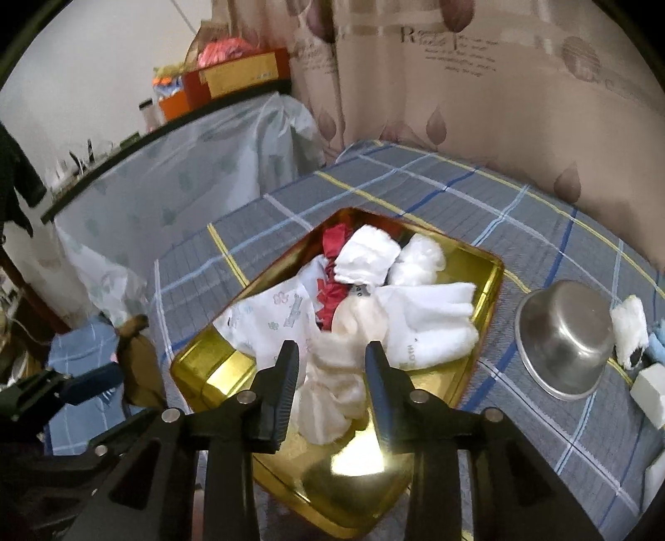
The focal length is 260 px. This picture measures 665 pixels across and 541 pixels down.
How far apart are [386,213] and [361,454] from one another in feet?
0.947

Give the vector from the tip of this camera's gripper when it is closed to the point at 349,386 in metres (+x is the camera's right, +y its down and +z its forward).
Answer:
(0.009, 0.022, 0.008)

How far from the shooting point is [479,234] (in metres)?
0.280

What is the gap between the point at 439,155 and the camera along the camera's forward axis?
0.457 metres

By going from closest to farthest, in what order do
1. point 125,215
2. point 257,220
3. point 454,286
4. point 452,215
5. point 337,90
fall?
point 454,286 < point 452,215 < point 257,220 < point 337,90 < point 125,215

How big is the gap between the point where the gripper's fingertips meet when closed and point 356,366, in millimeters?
19

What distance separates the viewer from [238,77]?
1.832 feet

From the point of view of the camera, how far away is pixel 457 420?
0.211 ft

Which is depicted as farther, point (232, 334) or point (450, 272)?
point (450, 272)

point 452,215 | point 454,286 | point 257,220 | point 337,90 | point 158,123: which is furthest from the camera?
point 158,123

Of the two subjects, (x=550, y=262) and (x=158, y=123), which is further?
(x=158, y=123)

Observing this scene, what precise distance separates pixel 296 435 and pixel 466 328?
14.8 centimetres

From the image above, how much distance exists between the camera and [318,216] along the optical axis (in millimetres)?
350

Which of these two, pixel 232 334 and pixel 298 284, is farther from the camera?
pixel 298 284

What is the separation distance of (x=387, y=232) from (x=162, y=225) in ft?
2.401

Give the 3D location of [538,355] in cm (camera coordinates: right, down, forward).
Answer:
(17.6, 6.1, 15.8)

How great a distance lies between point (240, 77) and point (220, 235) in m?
0.603

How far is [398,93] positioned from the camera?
0.444 m

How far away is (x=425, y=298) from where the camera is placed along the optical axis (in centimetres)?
16.9

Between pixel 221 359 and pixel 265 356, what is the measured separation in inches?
2.16

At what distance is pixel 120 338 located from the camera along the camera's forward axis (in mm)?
409

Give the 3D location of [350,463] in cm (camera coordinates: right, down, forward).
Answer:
(1.3, 12.3, 14.3)

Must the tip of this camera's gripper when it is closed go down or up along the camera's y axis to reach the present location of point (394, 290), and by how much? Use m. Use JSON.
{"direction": "up", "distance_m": 0.031}

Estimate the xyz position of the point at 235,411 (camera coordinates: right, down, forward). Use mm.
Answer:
(-30, 41, 70)

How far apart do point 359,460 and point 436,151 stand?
0.562m

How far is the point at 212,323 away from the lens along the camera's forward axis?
185 millimetres

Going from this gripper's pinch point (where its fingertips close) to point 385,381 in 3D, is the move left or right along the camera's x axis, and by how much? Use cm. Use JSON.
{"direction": "right", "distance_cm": 1.9}
